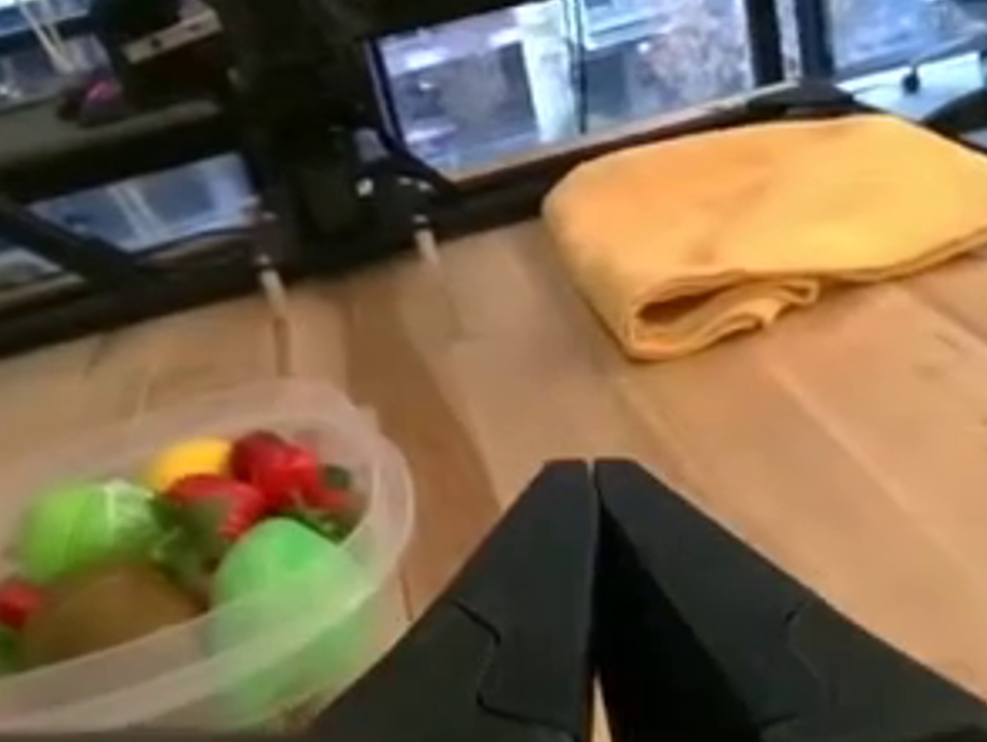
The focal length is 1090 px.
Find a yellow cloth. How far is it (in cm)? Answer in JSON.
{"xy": [720, 219], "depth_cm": 57.3}
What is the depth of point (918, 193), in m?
0.572
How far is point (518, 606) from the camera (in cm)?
7.3
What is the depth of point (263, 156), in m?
0.716
